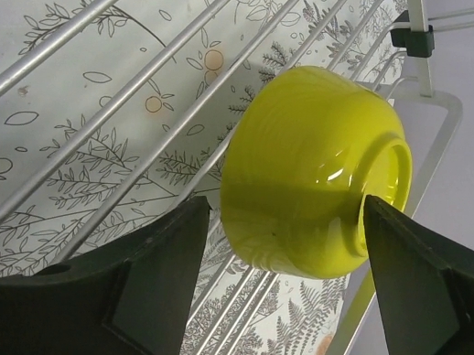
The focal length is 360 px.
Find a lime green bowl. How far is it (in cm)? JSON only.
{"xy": [307, 172], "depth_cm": 14.0}
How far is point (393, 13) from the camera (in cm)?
34.5
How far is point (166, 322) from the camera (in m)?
0.100
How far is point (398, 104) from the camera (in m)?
0.426
